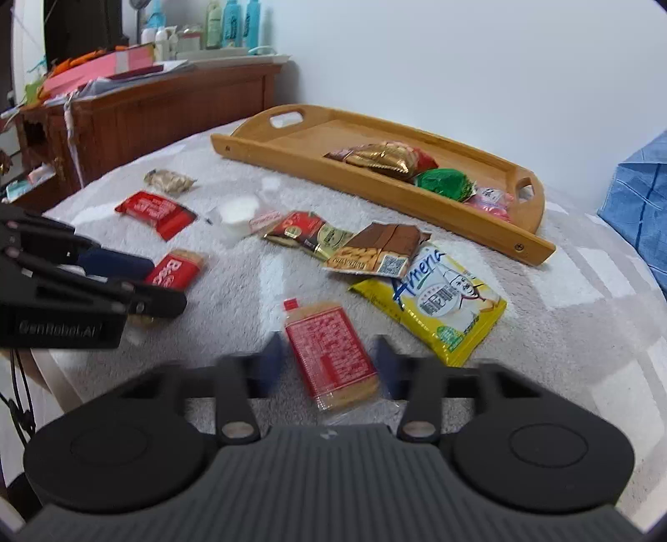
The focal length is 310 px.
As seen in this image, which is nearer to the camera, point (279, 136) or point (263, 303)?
point (263, 303)

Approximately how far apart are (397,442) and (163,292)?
148 mm

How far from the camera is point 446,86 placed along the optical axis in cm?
55.3

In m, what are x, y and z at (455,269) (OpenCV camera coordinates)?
(0.084, 0.003, 0.197)

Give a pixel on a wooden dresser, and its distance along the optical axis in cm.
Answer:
(166, 109), 44.0 cm

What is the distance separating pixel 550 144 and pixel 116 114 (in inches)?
32.00

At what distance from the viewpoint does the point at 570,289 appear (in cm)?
21.4

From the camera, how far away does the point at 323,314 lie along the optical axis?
5.90 inches

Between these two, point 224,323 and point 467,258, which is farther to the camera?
point 467,258

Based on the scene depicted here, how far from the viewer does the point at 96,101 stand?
316 millimetres

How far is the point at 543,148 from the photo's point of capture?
0.512m

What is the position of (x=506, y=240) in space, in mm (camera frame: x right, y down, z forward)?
(146, -21, 227)

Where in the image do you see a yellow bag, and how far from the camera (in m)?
(434, 300), 0.176 m

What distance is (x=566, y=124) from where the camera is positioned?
456mm

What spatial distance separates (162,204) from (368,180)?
7.11 inches

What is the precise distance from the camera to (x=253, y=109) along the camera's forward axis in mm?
631

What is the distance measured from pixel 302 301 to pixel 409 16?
66.1cm

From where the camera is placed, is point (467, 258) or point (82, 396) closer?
point (82, 396)

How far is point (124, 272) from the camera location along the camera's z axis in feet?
0.549
